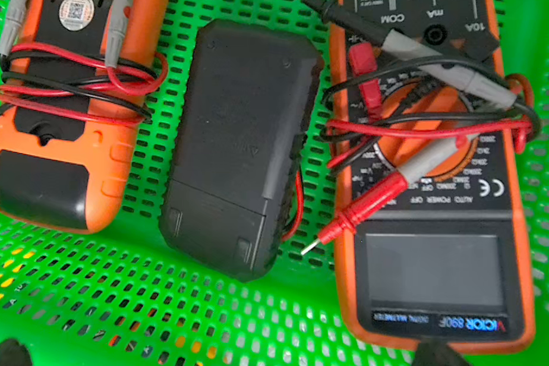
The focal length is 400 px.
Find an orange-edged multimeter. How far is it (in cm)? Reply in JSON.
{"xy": [69, 117], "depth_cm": 20.0}
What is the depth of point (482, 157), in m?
0.180
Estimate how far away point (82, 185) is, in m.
0.203
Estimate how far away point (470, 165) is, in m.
0.180
